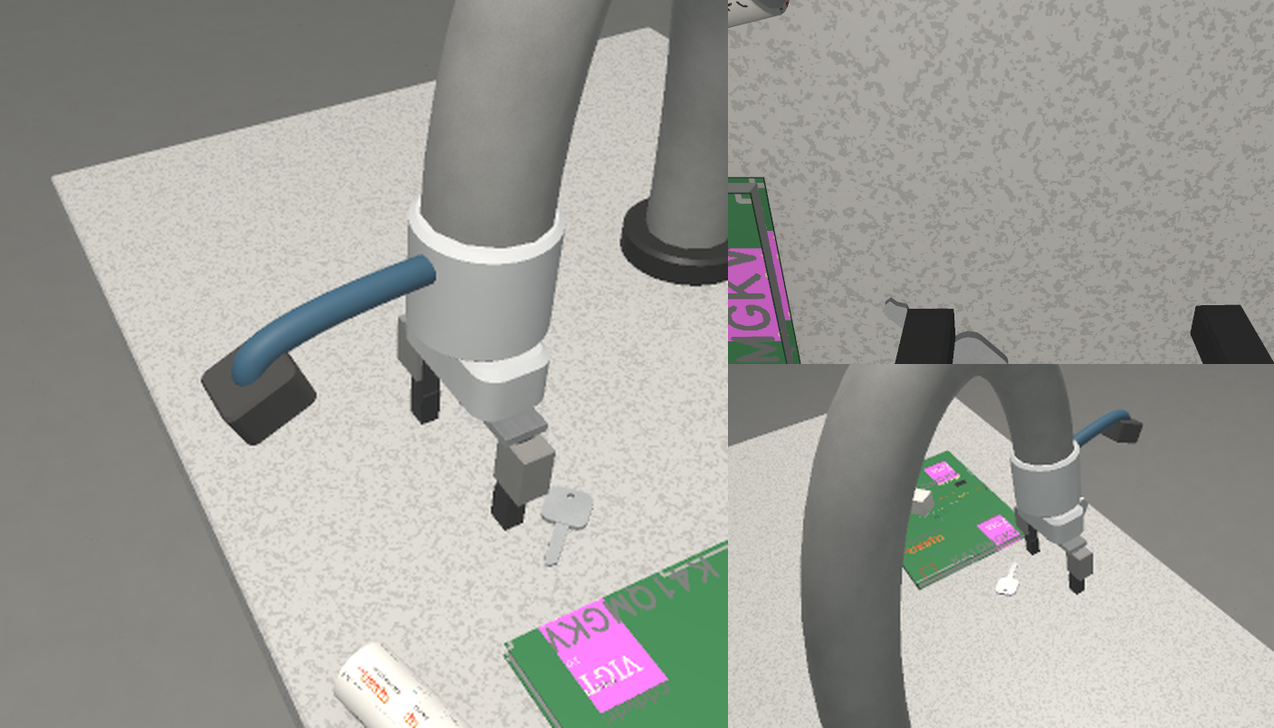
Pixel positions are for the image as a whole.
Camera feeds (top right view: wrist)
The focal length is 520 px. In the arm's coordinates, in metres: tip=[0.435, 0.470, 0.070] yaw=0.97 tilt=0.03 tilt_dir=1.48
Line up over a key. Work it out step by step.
Key: at (965, 341)
Where the gripper would land: (1061, 259)
Offset right in the picture ≈ -0.034 m
Offset up in the picture ≈ -0.033 m
Picture right, in the arm's axes = (cos(yaw), sin(yaw)) = (cos(0.97), sin(0.97)) = (0.565, 0.825)
Picture up, in the arm's axes = (-sin(yaw), cos(yaw)) = (-0.825, 0.565)
Move = offset right × picture right + offset up × picture up = -0.034 × (0.565, 0.825) + (-0.033) × (-0.825, 0.565) = (0.008, -0.047) m
Goal = tip + move = (0.435, 0.470) + (0.008, -0.047) = (0.443, 0.423) m
Distance to move = √(0.008² + (-0.047)²) = 0.048 m
Lined up already (within 0.02 m)? 0.048 ≥ 0.02, so no
